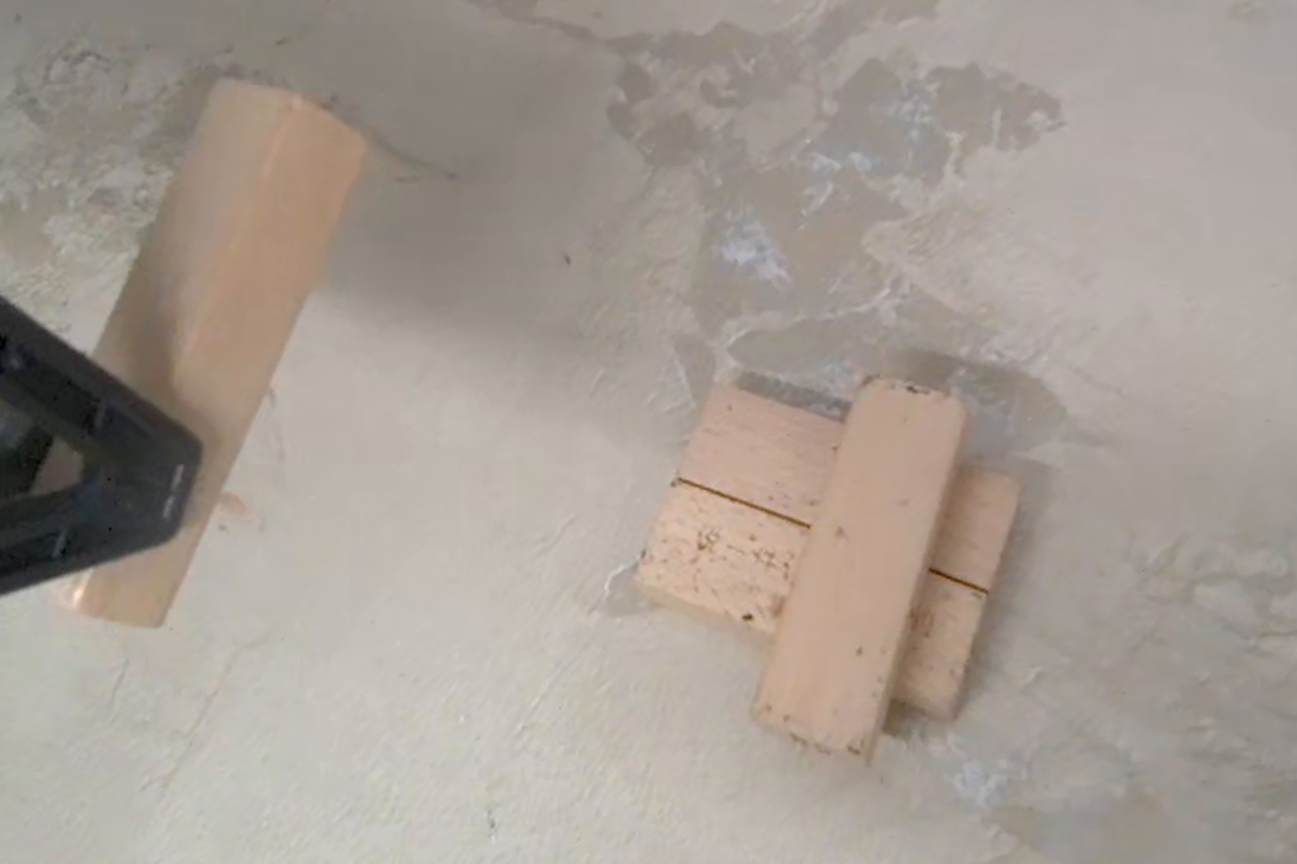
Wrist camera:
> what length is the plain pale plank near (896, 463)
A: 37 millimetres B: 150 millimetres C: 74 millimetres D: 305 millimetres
C: 74 millimetres
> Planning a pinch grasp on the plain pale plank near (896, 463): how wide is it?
25 millimetres
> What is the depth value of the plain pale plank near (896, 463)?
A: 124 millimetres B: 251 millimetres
B: 251 millimetres
